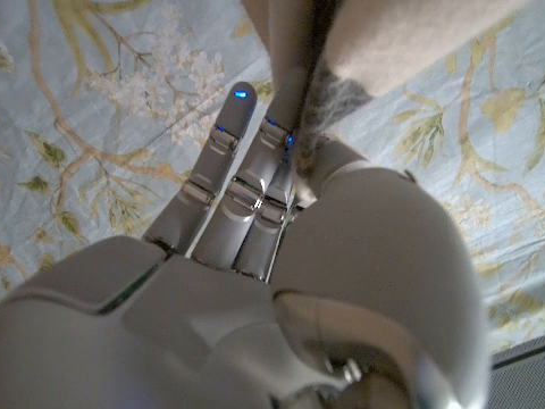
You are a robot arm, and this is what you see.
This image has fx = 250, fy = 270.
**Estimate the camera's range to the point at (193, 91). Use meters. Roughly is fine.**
0.27 meters

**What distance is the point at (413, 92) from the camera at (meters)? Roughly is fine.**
0.28 meters

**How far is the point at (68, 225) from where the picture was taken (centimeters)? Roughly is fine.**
33 centimeters

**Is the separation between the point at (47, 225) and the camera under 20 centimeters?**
No

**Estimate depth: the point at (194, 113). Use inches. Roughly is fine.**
11 inches

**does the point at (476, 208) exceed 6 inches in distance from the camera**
Yes

